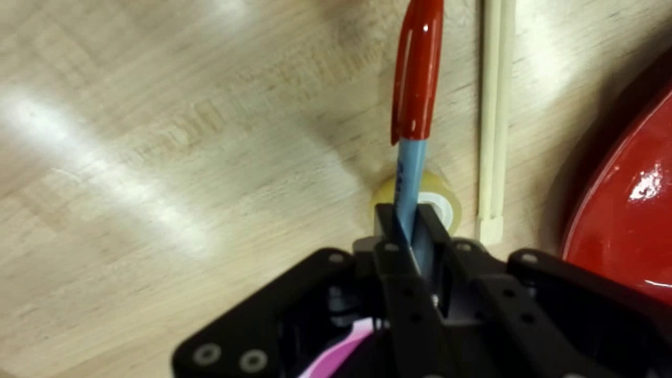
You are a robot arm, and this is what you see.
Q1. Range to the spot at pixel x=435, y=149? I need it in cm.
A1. approximately 18.9 centimetres

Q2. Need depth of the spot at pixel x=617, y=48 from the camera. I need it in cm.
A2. approximately 17.2 centimetres

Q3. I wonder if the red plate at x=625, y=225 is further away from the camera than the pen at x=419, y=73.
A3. yes

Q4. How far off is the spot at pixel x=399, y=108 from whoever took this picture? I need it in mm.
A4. approximately 145 millimetres

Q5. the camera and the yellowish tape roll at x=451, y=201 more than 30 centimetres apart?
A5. no

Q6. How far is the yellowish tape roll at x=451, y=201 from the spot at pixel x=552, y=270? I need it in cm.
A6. approximately 8.2 centimetres

